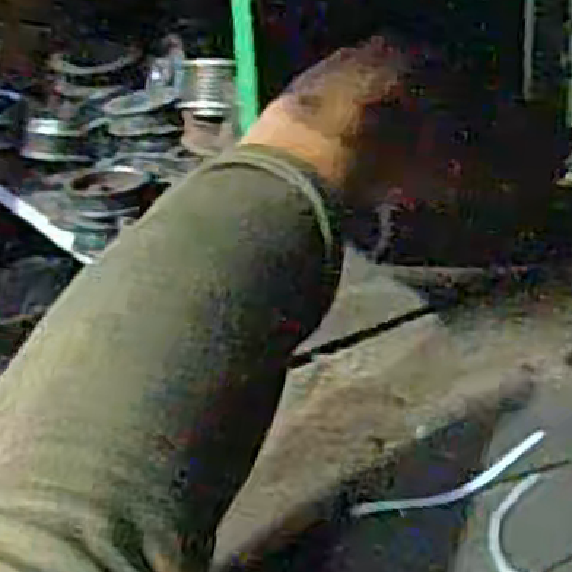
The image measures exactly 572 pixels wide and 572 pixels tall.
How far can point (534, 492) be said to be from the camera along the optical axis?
39.9 cm

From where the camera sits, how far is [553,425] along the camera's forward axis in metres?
0.445

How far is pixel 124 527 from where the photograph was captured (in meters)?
0.260

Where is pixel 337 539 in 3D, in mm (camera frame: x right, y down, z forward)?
(17, 83, 370)

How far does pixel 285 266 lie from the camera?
363 millimetres

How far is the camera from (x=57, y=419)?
0.910 ft

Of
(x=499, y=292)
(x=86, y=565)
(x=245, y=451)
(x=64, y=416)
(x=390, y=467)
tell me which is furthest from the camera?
(x=499, y=292)

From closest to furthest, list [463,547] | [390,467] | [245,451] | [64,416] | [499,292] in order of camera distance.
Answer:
[64,416] < [245,451] < [463,547] < [390,467] < [499,292]

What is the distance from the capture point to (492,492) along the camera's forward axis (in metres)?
0.399

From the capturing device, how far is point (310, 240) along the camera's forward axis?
1.248 ft

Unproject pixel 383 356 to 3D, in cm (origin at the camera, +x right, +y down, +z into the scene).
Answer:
(4.6, 3.3, 51.9)

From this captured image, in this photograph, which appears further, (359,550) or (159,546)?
(359,550)

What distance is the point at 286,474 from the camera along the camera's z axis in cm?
41.9

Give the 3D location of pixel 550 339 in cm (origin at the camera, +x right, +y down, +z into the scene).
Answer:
(12.7, 2.5, 52.9)

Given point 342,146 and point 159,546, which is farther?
point 342,146

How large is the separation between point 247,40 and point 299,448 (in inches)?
10.23

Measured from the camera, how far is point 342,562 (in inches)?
13.97

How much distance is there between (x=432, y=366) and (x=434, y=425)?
5.1 centimetres

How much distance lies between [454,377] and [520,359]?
0.114 ft

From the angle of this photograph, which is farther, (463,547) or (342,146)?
(342,146)

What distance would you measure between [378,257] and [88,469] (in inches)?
13.79

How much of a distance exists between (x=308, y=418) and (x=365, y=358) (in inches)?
2.47

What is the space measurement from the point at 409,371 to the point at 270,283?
0.171m
